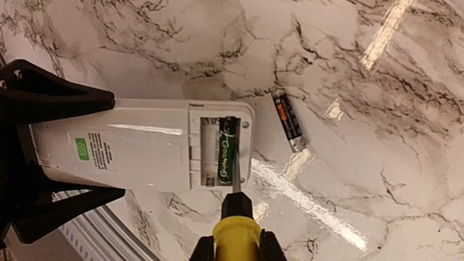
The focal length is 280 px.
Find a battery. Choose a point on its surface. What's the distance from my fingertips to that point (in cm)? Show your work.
Where the fingertips would meet: pixel (234, 245), depth ≈ 9.4 cm
Battery: pixel (288, 119), depth ≈ 17.2 cm
Ahead = object depth - fingertip depth = 17.2 - 9.4 = 7.8 cm
Right of the fingertips ≈ 3.6 cm
Down from the fingertips ≈ -4.2 cm
Straight-line distance = √(ahead² + right² + down²) = √(7.8² + 3.6² + (-4.2)²) = 9.6 cm
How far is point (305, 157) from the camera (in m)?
0.178
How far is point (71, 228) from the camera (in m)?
0.314
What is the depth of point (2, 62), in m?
0.378
